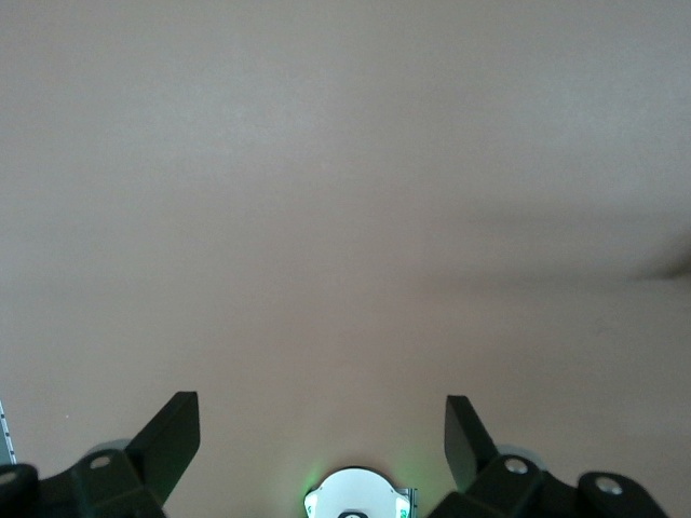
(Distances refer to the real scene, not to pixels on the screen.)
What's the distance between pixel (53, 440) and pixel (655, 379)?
98.7 centimetres
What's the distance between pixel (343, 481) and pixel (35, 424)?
54.6 centimetres
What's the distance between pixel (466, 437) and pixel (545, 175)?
50.7 centimetres
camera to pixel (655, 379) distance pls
60.8 centimetres
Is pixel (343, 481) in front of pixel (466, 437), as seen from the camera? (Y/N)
N
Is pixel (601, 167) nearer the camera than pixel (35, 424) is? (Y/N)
Y
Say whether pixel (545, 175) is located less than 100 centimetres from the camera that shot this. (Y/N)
Y
